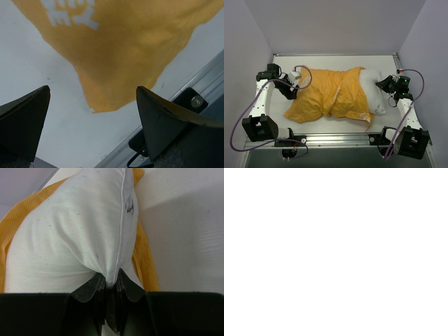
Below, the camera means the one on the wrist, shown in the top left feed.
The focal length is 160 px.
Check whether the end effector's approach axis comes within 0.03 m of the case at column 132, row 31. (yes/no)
No.
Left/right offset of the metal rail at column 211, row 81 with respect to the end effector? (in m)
0.243 m to the right.
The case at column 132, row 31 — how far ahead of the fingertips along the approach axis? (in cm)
14.6 cm.
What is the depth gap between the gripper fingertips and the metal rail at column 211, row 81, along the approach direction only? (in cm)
12.1 cm.
